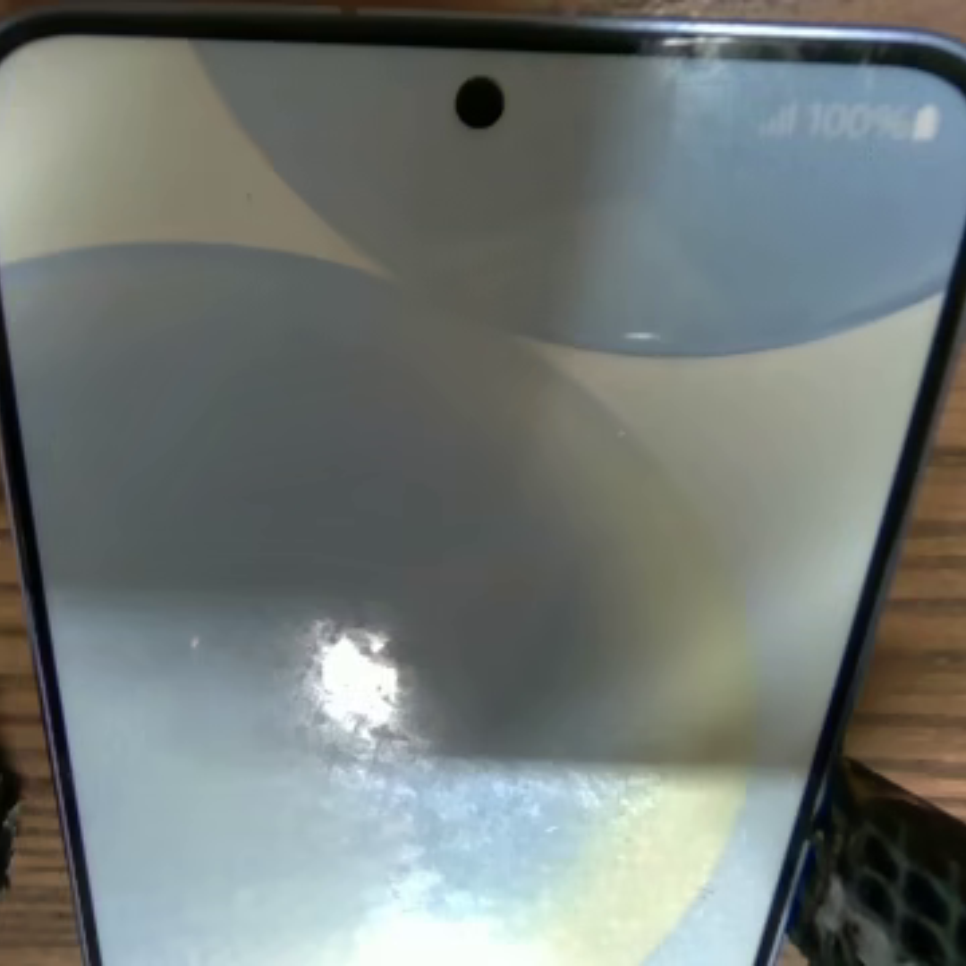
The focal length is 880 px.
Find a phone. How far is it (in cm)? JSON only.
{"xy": [476, 296], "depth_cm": 6.8}
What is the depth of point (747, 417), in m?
0.072
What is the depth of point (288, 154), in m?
0.064
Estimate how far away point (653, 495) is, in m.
0.075
